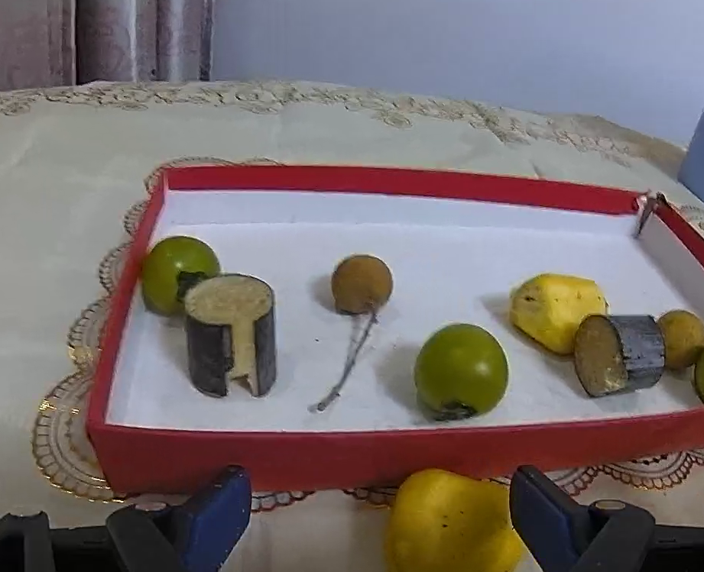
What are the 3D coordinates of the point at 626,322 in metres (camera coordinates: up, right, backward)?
(-0.014, 0.115, -0.220)

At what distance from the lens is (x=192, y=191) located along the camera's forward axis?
0.997 feet

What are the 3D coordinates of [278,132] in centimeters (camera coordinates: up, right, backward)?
(12.4, -5.9, -44.6)

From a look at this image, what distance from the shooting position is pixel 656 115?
3.311ft

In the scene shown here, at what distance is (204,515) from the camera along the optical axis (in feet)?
0.333

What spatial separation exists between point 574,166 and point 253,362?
39.9cm

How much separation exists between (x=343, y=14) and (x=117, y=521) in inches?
47.06

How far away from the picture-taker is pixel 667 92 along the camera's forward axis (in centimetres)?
97.3

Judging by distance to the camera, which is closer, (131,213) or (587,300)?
(587,300)

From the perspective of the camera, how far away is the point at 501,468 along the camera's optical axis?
183mm

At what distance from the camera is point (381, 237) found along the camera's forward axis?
1.041 ft

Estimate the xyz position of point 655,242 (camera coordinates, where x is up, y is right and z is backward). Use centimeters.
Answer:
(3.3, 20.3, -34.7)

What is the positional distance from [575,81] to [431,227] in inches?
35.04

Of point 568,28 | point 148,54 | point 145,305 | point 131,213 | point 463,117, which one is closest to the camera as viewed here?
point 145,305

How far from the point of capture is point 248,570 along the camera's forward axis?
0.152 meters

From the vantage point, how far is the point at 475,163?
444 millimetres

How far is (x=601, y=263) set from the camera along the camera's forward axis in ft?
1.074

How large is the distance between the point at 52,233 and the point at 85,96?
27.8 centimetres

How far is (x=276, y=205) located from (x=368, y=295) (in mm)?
98

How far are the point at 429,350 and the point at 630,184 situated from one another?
38.4 centimetres

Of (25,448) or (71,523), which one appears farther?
(25,448)

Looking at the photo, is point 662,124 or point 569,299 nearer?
point 569,299

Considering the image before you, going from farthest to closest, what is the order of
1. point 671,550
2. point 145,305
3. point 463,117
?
1. point 463,117
2. point 145,305
3. point 671,550
